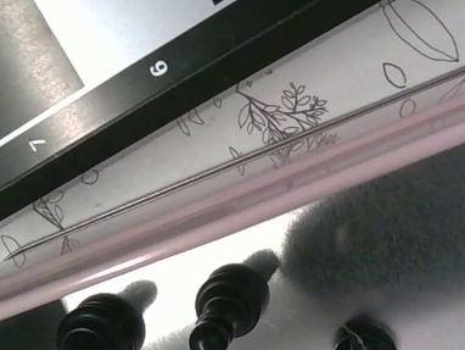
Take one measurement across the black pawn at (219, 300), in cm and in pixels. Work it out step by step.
Physical span ~ 1.6 cm
Opposite edges: (197, 294), (262, 312)
Apparent span = sqrt((262 - 197)**2 + (312 - 294)**2) = 67 px
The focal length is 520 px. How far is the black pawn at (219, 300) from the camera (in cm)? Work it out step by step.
Distance = focal length * physical span / apparent span = 520 * 1.6 / 67 = 12.4 cm
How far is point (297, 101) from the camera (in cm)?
11.9
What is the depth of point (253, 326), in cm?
12.3
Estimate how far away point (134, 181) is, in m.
0.13
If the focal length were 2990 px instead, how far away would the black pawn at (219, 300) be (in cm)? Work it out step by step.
Distance = focal length * physical span / apparent span = 2990 * 1.6 / 67 = 71.4 cm
